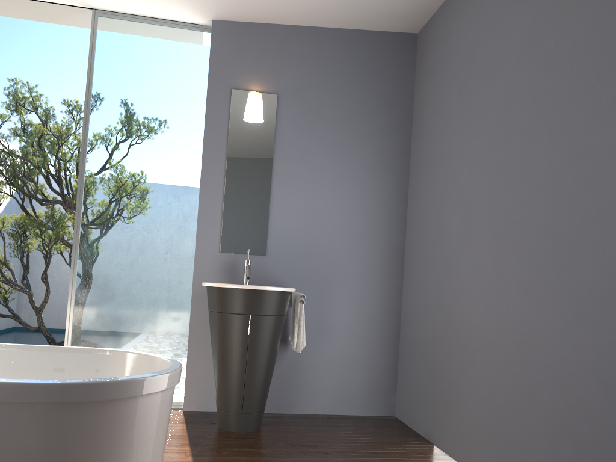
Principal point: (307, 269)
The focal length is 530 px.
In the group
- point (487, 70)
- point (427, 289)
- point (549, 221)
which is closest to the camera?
point (549, 221)

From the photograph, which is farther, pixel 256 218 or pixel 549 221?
pixel 256 218

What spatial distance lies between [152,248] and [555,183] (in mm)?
2866

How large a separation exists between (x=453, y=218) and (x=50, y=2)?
133 inches

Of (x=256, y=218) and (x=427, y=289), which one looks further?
(x=256, y=218)

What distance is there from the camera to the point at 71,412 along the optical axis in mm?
1640

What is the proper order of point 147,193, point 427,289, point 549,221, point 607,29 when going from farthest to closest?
point 147,193 → point 427,289 → point 549,221 → point 607,29

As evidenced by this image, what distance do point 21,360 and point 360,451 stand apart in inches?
77.5

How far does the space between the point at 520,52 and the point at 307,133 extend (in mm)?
1787

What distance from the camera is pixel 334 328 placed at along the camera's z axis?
4.21 meters

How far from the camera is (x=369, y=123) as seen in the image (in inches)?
170

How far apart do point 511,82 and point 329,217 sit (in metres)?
1.73

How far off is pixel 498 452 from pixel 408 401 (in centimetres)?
130

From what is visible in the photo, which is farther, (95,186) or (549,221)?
(95,186)

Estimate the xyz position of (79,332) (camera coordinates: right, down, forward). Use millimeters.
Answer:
(-1710, 470, 3986)

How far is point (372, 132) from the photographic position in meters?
4.31

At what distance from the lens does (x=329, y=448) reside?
3288 millimetres

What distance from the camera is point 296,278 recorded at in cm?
417

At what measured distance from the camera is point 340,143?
4.27 meters

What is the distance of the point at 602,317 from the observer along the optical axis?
2105mm

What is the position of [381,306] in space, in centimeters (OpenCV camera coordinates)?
(59, 30, 429)

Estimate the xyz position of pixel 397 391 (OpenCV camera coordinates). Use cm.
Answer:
(72, 98, 426)

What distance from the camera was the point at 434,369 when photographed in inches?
143
